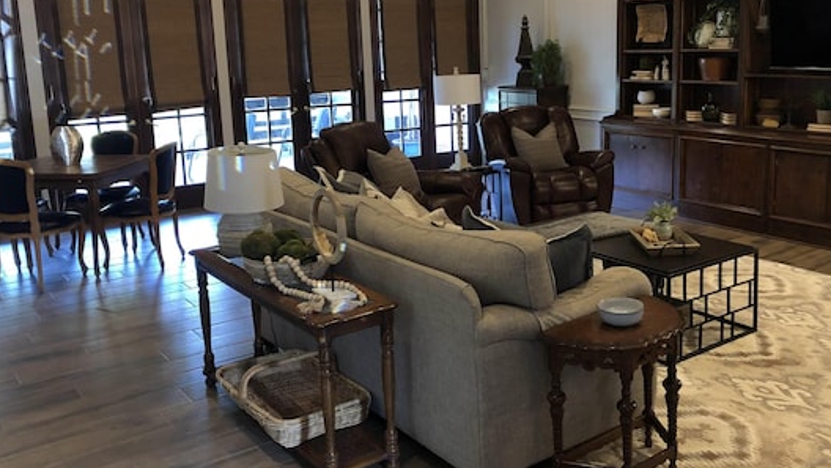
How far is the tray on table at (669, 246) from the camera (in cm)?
437.1
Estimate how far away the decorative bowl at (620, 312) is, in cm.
282.2
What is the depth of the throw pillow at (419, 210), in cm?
378.9
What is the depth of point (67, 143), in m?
6.24
